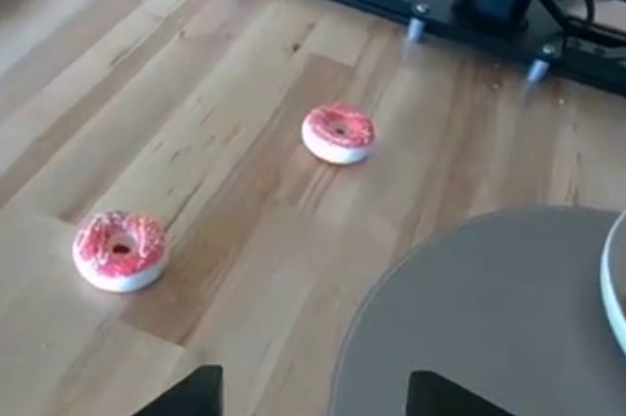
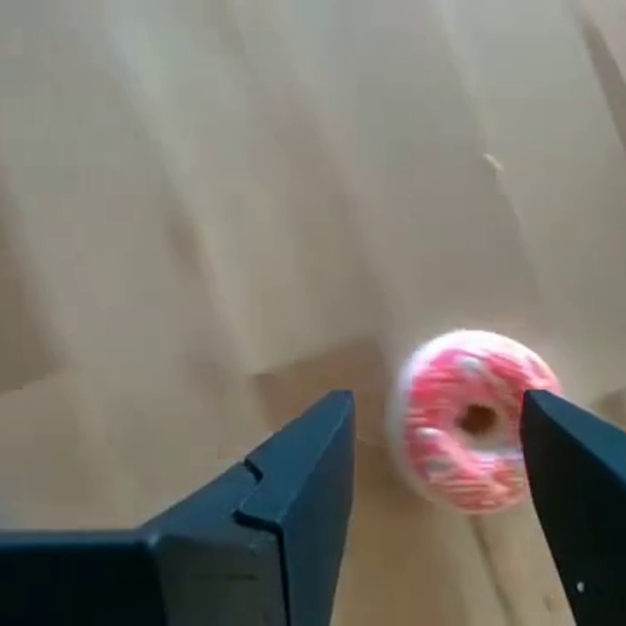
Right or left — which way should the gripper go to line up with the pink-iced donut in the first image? left
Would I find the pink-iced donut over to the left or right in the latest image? right
